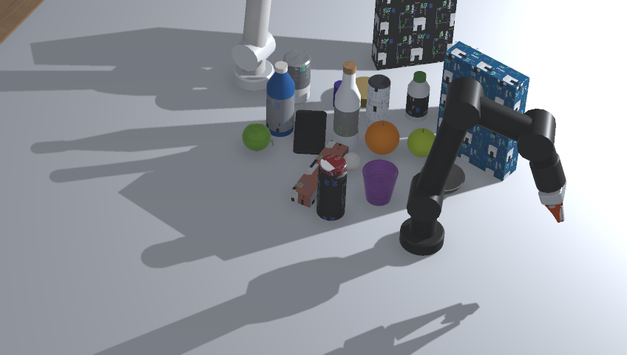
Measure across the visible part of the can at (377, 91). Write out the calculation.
Actual size ≈ 11.2 cm
Endpoints: (376, 120), (379, 75)
Size in pixels = √((379 − 376)² + (120 − 75)²) = 45 px
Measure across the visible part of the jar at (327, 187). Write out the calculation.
Actual size ≈ 6.2 cm
Endpoints: (317, 187), (345, 188)
Size in pixels = √((345 − 317)² + (188 − 187)²) = 28 px
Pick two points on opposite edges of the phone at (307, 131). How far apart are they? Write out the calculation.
Actual size ≈ 7.2 cm
Endpoints: (294, 131), (325, 133)
Size in pixels = √((325 − 294)² + (133 − 131)²) = 31 px
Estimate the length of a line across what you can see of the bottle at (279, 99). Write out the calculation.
Actual size ≈ 6.4 cm
Endpoints: (266, 99), (293, 99)
Size in pixels = 293 − 266 = 27 px
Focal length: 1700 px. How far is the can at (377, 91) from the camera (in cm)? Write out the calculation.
Distance from the camera = focal length × actual size ÷ size in pixels = 1700 × 11.2 ÷ 45 = 423.1 cm
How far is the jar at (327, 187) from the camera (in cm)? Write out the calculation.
Distance from the camera = focal length × actual size ÷ size in pixels = 1700 × 6.2 ÷ 28 = 376.4 cm
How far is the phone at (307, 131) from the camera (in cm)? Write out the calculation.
Distance from the camera = focal length × actual size ÷ size in pixels = 1700 × 7.2 ÷ 31 = 394.8 cm
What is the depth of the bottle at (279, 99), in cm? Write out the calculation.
Distance from the camera = focal length × actual size ÷ size in pixels = 1700 × 6.4 ÷ 27 = 403.0 cm
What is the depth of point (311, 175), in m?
3.877
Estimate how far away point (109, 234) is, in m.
3.766
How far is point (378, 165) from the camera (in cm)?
386.6
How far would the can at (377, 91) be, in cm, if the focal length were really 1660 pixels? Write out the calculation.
Distance from the camera = focal length × actual size ÷ size in pixels = 1660 × 11.2 ÷ 45 = 413.2 cm
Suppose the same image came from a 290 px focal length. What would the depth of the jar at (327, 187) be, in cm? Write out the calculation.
Distance from the camera = focal length × actual size ÷ size in pixels = 290 × 6.2 ÷ 28 = 64.2 cm
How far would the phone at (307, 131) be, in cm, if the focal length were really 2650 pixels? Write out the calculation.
Distance from the camera = focal length × actual size ÷ size in pixels = 2650 × 7.2 ÷ 31 = 615.5 cm
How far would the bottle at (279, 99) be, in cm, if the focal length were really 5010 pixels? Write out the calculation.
Distance from the camera = focal length × actual size ÷ size in pixels = 5010 × 6.4 ÷ 27 = 1187.6 cm
